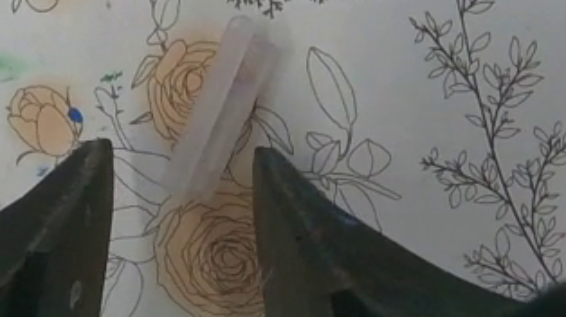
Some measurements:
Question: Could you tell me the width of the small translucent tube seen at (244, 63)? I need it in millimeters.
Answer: 13 mm

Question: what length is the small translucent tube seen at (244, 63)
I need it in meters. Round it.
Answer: 0.04 m

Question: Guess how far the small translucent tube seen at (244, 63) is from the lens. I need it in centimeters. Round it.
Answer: 16 cm

